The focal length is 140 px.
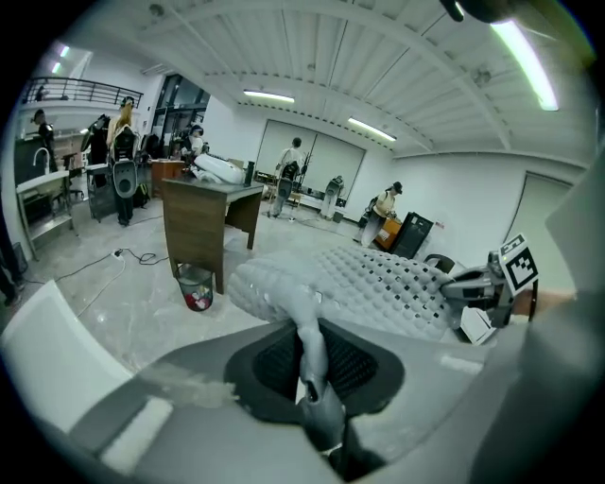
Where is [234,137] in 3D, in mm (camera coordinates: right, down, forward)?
(-2309, -3562, 3768)

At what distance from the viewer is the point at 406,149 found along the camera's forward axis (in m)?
3.196

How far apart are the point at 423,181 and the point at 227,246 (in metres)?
4.204

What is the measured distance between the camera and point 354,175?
171.58 inches

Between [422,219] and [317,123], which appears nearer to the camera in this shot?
[422,219]

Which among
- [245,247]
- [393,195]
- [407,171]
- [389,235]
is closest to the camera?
[245,247]

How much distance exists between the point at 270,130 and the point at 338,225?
12.333 ft

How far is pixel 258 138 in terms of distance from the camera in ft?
12.568

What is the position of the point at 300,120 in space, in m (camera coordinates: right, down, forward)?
(-0.144, -3.889, 3.601)

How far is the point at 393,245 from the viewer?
2245 millimetres

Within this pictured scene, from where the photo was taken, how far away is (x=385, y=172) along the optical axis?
4.112m

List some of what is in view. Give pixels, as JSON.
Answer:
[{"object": "mat", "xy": [379, 283]}]

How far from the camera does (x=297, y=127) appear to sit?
12.377ft

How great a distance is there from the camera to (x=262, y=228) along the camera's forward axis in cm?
224.7

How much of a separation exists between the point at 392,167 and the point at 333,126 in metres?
2.368

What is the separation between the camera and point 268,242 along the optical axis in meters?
1.895

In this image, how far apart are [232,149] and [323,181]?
3310 millimetres

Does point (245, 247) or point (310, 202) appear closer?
point (245, 247)
